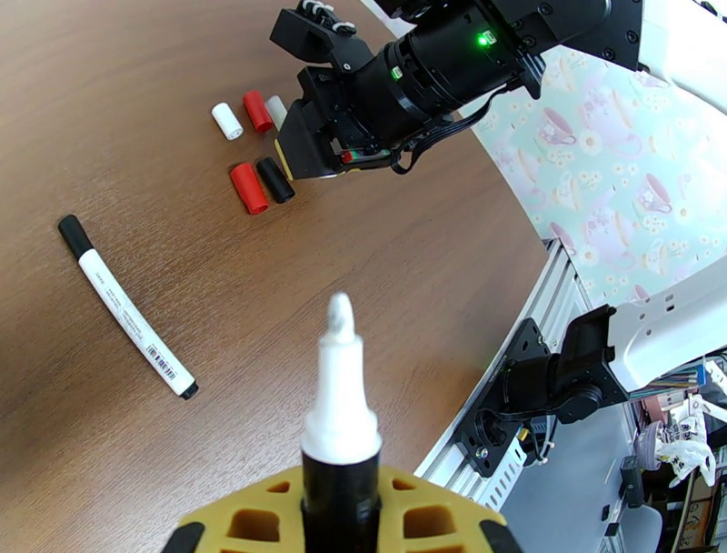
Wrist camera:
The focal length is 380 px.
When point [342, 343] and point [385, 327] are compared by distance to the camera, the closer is point [342, 343].
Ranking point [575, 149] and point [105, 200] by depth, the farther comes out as point [575, 149].
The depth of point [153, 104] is 25.9 centimeters.
